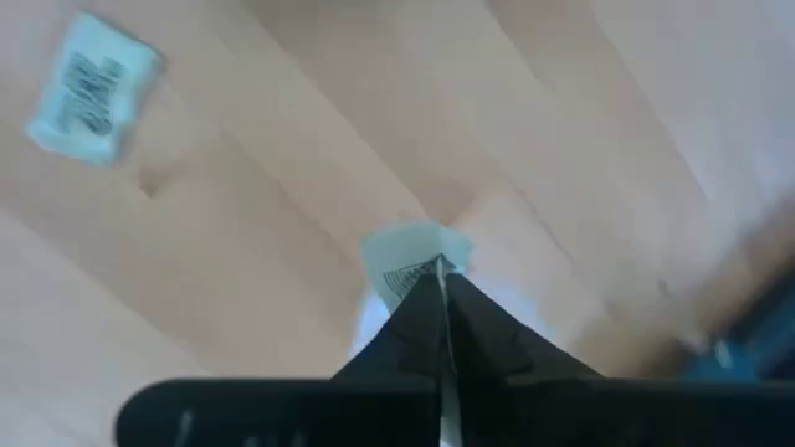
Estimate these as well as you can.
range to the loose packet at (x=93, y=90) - 0.175 m
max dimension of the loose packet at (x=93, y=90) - 0.062 m
